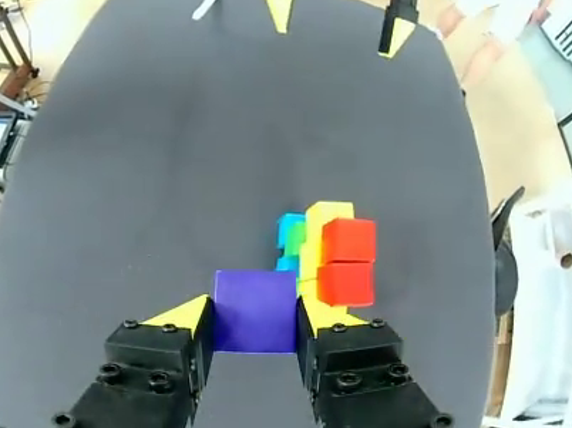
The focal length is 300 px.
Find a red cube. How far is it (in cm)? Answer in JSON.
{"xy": [349, 239], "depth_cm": 19.7}
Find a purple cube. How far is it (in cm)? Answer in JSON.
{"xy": [253, 300], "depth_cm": 9.5}
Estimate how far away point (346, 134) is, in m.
0.375
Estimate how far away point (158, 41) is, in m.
0.378
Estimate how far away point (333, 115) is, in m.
0.382
